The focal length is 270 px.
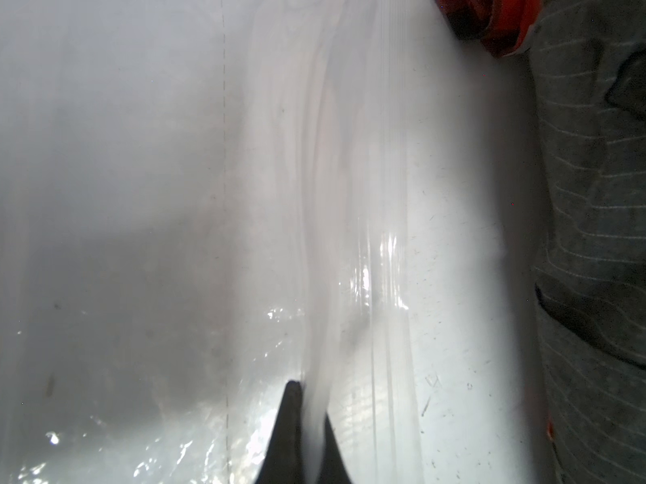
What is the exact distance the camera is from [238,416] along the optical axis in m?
0.13

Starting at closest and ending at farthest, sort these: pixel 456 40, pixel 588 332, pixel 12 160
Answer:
pixel 12 160 → pixel 588 332 → pixel 456 40

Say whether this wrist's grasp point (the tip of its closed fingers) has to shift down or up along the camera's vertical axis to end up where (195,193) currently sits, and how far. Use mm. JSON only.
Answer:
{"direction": "up", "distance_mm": 72}

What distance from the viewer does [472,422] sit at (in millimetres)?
169

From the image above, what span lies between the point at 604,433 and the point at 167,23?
0.30 m

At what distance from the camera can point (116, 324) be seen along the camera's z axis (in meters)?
0.12

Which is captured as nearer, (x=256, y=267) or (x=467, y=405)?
(x=256, y=267)

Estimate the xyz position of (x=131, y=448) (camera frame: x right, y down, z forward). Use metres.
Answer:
(-0.087, 0.087, 0.116)

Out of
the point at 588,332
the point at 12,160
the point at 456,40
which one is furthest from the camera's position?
the point at 456,40

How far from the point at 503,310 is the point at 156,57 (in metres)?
0.25

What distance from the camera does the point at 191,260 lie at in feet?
0.43

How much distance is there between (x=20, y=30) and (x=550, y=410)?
13.81 inches

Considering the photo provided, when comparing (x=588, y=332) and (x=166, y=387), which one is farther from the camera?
(x=588, y=332)

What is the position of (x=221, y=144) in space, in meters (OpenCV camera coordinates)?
(-0.056, -0.050, 0.143)

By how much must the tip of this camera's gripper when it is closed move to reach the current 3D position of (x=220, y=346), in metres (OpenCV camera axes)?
(-0.043, 0.000, 0.037)

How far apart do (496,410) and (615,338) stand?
2.82 inches

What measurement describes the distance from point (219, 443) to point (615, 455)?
0.632 ft

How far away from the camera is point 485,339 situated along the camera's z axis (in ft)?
0.59

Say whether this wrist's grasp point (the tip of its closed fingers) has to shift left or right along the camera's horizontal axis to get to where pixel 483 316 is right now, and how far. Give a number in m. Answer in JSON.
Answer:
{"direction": "right", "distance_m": 0.108}

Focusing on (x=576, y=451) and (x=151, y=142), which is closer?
(x=151, y=142)

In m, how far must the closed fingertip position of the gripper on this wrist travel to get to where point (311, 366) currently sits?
0.05

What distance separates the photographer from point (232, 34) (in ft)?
0.50

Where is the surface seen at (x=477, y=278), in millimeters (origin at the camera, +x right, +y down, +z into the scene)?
(97, 21, 182)

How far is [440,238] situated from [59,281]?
0.671ft

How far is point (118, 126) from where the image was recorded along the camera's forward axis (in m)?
0.13

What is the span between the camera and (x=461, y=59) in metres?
0.20

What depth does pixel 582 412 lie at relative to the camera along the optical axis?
0.521 feet
